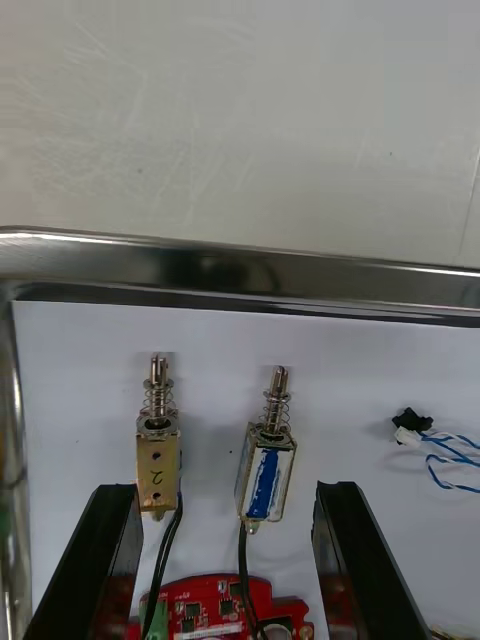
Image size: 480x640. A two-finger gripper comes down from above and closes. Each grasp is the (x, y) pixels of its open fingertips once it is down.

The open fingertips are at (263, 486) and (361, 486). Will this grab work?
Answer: No

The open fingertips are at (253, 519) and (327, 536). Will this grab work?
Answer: No

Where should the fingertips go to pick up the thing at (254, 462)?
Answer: [[210, 458], [313, 465]]

